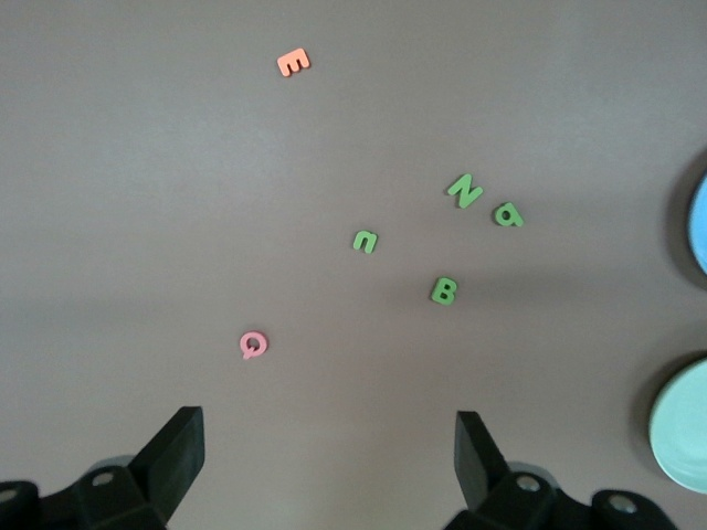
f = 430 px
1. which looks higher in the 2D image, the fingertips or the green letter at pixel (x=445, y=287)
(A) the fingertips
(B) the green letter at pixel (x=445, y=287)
(B)
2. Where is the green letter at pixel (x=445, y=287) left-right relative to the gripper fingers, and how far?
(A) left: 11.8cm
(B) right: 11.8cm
(B)
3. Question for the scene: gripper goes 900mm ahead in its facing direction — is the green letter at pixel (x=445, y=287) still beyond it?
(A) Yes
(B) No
(B)
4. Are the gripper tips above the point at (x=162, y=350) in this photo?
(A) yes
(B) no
(B)
